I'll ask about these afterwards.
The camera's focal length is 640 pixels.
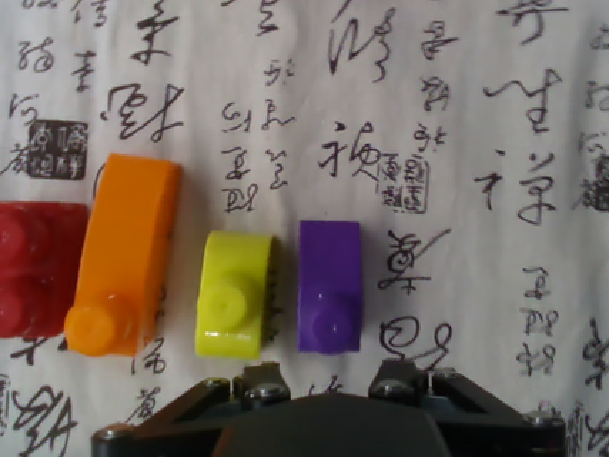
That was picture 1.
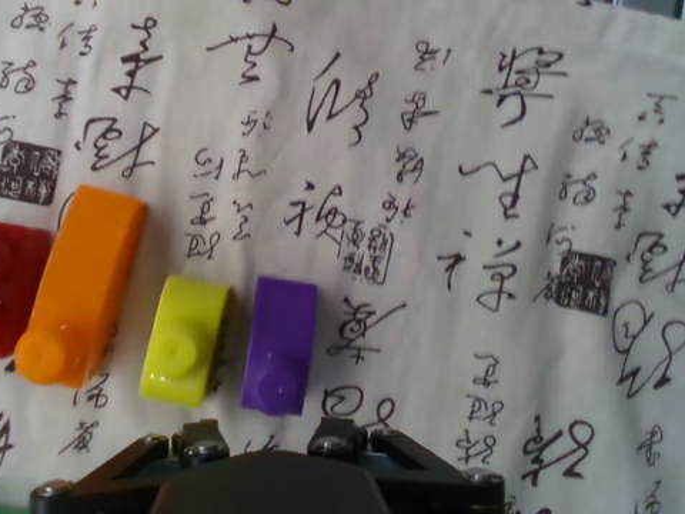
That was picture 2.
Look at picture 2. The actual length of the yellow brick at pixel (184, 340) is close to 0.059 metres.
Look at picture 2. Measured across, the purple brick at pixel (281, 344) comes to 0.029 metres.
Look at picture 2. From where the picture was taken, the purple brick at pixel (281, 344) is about 0.306 metres away.
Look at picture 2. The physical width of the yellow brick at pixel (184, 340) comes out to 0.032 metres.
